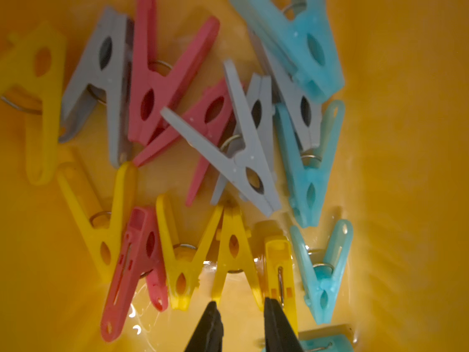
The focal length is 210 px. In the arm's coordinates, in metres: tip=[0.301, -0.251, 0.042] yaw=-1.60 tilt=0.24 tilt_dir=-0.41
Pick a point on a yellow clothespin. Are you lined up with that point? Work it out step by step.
Yellow clothespin: at (234, 257)
Going straight down, the gripper lands at: (230, 275)
Gap right in the image ≈ 0.000 m
Gap up in the image ≈ 0.018 m
Image right, in the arm's axes = (cos(yaw), sin(yaw)) = (cos(-1.60), sin(-1.60)) = (-0.029, -1.000)
Image up, in the arm's axes = (-sin(yaw), cos(yaw)) = (1.000, -0.029)
Move = gap right * image right + gap up * image up = 0.000 * (-0.029, -1.000) + 0.018 * (1.000, -0.029) = (0.018, -0.001) m
Target = tip + move = (0.301, -0.251) + (0.018, -0.001) = (0.319, -0.252) m
Length of the move = sqrt(0.018^2 + (-0.001)^2) = 0.018 m
Lined up (within 0.02 m)? 0.018 < 0.02, so yes
